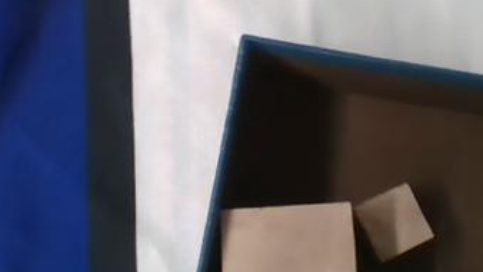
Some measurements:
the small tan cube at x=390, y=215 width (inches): 1.2
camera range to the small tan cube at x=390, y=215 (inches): 12.6
